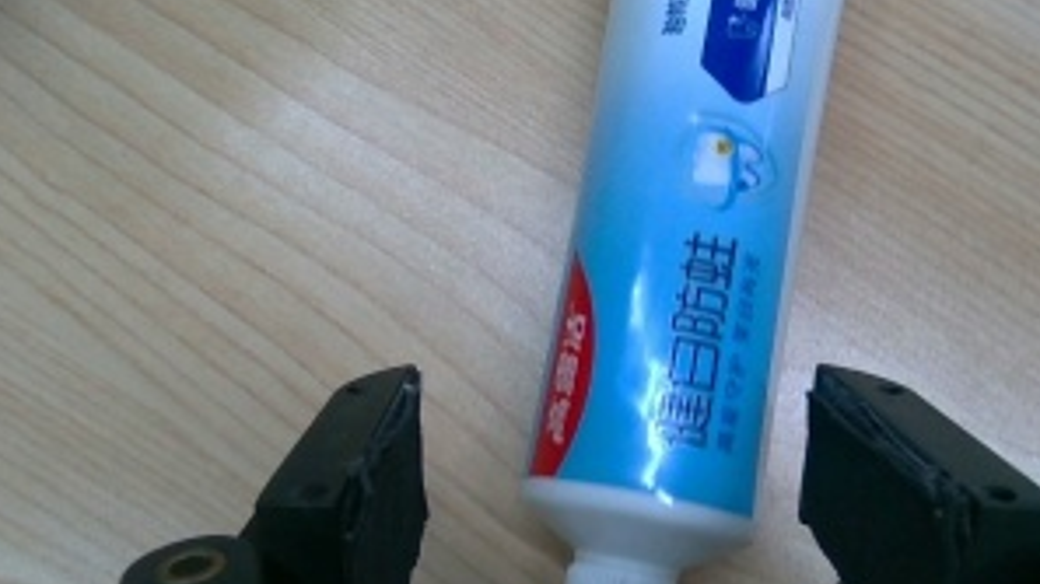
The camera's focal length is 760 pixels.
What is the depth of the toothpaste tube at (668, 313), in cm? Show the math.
True size ≈ 3.5 cm
Endpoints: (562, 295), (783, 333)
Size in the image = √((783 − 562)² + (333 − 295)²) = 224 px
Depth = focal length × true size ÷ size in the image = 760 × 3.5 ÷ 224 = 11.9 cm
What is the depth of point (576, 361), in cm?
11.5
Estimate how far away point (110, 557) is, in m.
0.150
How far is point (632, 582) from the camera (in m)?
0.111
